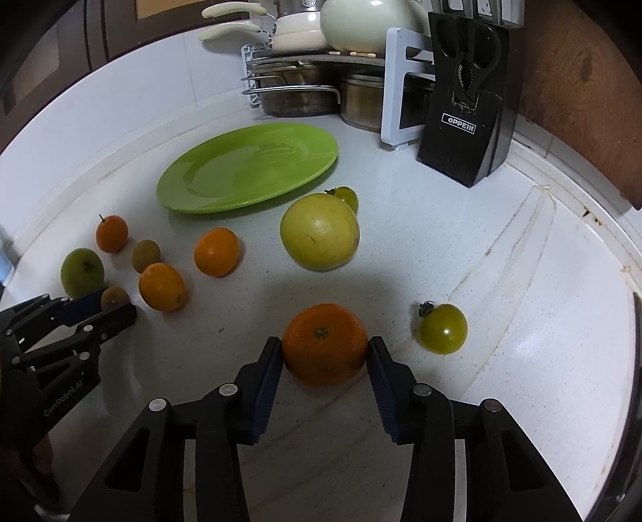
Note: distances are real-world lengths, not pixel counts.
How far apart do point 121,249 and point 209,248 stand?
14.5 centimetres

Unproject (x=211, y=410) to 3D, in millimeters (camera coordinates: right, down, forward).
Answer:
(-35, 41, 62)

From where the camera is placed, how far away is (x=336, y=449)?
0.101m

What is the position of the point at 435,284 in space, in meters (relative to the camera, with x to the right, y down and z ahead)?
(0.077, 0.006, 0.161)

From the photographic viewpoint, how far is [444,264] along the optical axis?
171 millimetres

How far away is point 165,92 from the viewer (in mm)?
331

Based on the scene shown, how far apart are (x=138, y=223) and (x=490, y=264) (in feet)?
1.177

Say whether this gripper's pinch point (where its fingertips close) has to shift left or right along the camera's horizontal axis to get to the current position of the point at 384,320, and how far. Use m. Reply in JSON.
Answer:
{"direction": "right", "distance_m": 0.035}

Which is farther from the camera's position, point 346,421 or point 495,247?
point 495,247

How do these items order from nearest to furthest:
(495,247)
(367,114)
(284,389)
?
(284,389), (495,247), (367,114)

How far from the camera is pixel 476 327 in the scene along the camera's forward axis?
139mm

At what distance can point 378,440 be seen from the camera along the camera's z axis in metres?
0.103

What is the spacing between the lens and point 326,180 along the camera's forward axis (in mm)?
242

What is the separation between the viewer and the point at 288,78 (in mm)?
325

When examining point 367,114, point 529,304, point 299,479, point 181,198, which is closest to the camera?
point 299,479

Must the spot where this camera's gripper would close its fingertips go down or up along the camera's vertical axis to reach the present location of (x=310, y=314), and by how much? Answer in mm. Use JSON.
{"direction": "up", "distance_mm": 18}

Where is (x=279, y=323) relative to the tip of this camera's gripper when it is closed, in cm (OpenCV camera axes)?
(-2.8, -0.8, 1.7)

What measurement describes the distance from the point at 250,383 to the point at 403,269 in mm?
130

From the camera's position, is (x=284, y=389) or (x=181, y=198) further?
(x=181, y=198)

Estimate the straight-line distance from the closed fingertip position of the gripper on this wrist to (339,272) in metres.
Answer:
0.056

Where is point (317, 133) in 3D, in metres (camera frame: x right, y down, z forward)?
(-0.009, -0.184, 0.284)

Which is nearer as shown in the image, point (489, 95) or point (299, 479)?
point (299, 479)

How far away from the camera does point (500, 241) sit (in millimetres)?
187

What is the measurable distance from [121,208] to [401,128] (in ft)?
1.286

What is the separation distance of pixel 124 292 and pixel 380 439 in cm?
20.1

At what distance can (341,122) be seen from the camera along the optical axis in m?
0.370

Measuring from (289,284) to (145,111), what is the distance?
0.525 meters
